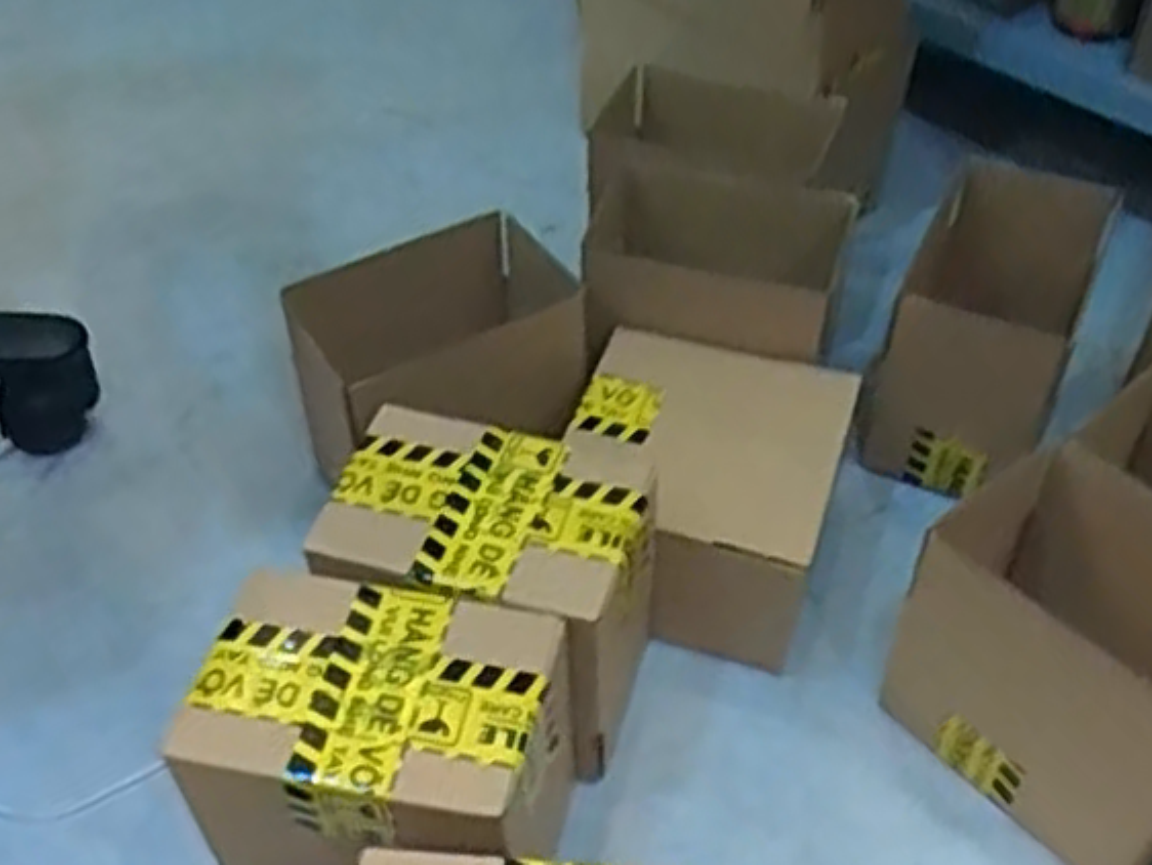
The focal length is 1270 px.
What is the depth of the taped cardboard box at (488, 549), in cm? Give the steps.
Opposite edges: (306, 534), (646, 643)
Physical size ~ 19.1 cm
Apparent size = sqrt((646 - 306)**2 + (643 - 534)**2) = 357 px
Depth = focal length * physical size / apparent size = 1270 * 19.1 / 357 = 67.9 cm
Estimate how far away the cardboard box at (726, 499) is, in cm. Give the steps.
Opposite edges: (737, 351), (667, 643)
Physical size ~ 18.1 cm
Apparent size = sqrt((737 - 667)**2 + (643 - 351)**2) = 300 px
Depth = focal length * physical size / apparent size = 1270 * 18.1 / 300 = 76.6 cm
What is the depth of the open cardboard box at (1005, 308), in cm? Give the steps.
Opposite edges: (1037, 169), (930, 491)
Physical size ~ 21.8 cm
Apparent size = sqrt((1037 - 930)**2 + (491 - 169)**2) = 339 px
Depth = focal length * physical size / apparent size = 1270 * 21.8 / 339 = 81.7 cm
